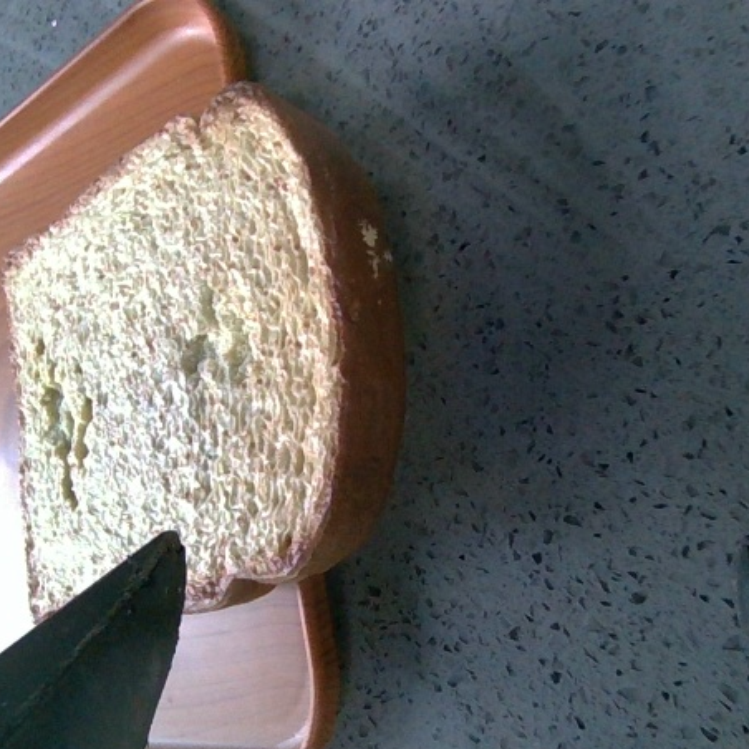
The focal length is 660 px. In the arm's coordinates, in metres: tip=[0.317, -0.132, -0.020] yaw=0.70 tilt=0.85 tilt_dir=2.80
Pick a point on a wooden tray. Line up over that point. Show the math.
Wooden tray: at (244, 720)
Spot straight below the gripper: (541, 547)
Error right in the picture ≈ -0.085 m
Error up in the picture ≈ -0.048 m
Picture right, in the arm's axes = (cos(yaw), sin(yaw)) = (cos(0.70), sin(0.70)) = (0.765, 0.644)
Picture up, in the arm's axes = (-sin(yaw), cos(yaw)) = (-0.644, 0.765)
Move = error right × picture right + error up × picture up = -0.085 × (0.765, 0.644) + (-0.048) × (-0.644, 0.765) = (-0.034, -0.091) m
Target = tip + move = (0.317, -0.132) + (-0.034, -0.091) = (0.283, -0.223) m
Length of the move = √((-0.034)² + (-0.091)²) = 0.097 m
Lined up to begin with (within 0.02 m)? 0.097 ≥ 0.02, so no
